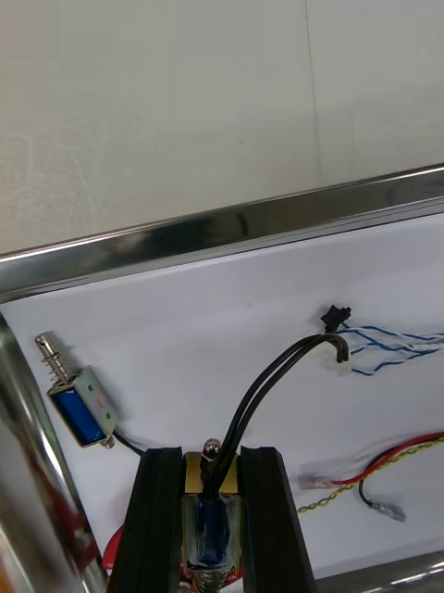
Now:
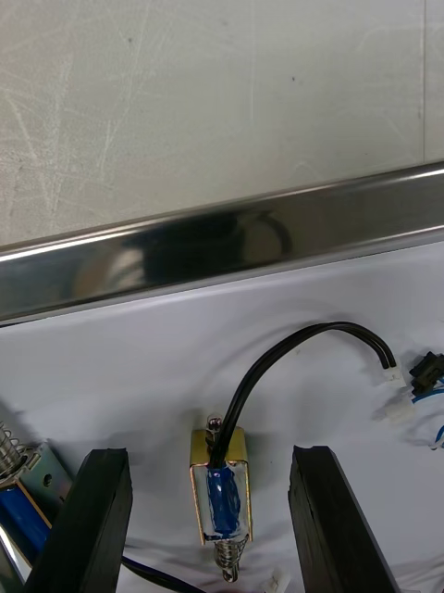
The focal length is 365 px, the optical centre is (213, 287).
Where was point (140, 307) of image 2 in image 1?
[147, 277]
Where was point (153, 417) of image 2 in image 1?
[156, 350]
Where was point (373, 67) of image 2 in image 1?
[284, 131]
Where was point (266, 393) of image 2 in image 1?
[229, 333]
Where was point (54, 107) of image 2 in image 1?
[96, 159]
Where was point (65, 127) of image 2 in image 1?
[103, 170]
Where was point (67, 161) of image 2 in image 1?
[104, 189]
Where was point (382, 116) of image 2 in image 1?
[292, 159]
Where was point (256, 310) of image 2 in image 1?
[220, 279]
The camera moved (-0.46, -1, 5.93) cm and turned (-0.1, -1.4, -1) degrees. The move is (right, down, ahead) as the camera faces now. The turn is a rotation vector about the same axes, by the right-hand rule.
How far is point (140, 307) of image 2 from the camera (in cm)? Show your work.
Same point in image 1: (147, 277)
Lens distortion: small
Without the rotation = (147, 277) rotated by (0.1, 1.4, 1) degrees = (156, 275)
Parallax in y = 275 - 307 = -32 px
Pixels from centre = 275 - 287 = -12 px
Depth = (focal length * move down - pixels from centre * move ahead) / parallax = (365 * (-1) - (-12) * 5.93) / (-32) = (-365 - (-71.16)) / (-32) = -293.84 / (-32) = 9.2 cm
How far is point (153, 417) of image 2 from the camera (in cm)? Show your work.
Same point in image 1: (156, 350)
Lens distortion: small
Without the rotation = (156, 350) rotated by (0.1, 1.4, 1) degrees = (164, 348)
Parallax in y = 348 - 417 = -69 px
Pixels from centre = 348 - 287 = 61 px
Depth = (focal length * move down - pixels from centre * move ahead) / parallax = (365 * (-1) - 61 * 5.93) / (-69) = (-365 - 361.73) / (-69) = -726.73 / (-69) = 10.5 cm
